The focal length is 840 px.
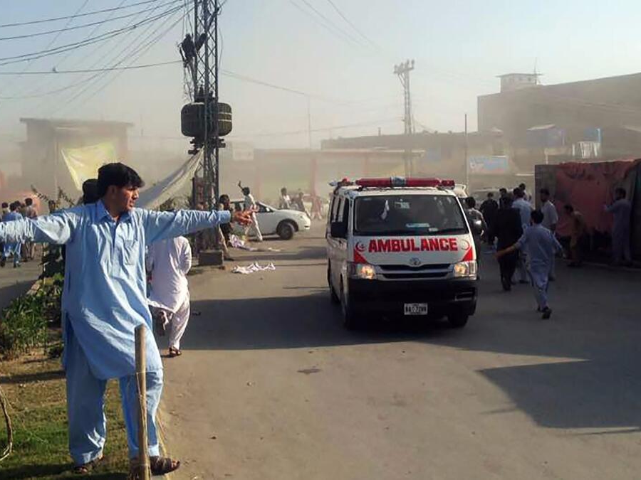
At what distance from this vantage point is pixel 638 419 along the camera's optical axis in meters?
6.97

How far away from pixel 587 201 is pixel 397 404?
14.0m

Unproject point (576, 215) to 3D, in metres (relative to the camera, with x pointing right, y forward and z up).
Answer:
(5.60, 18.56, 0.53)

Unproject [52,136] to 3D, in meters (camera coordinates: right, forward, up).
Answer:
(-17.40, 53.92, 6.70)

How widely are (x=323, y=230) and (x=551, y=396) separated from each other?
94.8ft

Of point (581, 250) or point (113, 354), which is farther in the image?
point (581, 250)

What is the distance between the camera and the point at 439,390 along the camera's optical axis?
26.6 feet

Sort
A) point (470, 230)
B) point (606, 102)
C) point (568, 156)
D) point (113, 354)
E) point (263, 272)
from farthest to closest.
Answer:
point (606, 102) > point (568, 156) > point (263, 272) > point (470, 230) > point (113, 354)

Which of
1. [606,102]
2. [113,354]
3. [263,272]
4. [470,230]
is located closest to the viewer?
[113,354]

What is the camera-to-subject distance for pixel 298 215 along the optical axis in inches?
1231

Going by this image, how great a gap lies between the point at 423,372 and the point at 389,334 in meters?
2.32

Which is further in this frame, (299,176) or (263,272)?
(299,176)

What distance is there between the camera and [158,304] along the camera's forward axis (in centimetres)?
951

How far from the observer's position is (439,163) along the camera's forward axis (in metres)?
60.2

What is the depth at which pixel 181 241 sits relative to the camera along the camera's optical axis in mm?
9741

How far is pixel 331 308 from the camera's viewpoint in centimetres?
1367

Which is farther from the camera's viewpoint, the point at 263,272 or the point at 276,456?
the point at 263,272

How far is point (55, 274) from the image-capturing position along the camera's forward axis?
12.1 metres

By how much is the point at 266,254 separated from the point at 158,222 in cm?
1911

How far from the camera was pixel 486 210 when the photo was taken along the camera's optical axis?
20.7 m

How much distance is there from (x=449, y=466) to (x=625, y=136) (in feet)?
169

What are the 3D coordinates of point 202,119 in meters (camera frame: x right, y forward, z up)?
(-2.84, 20.17, 2.90)

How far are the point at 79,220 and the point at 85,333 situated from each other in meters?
0.69
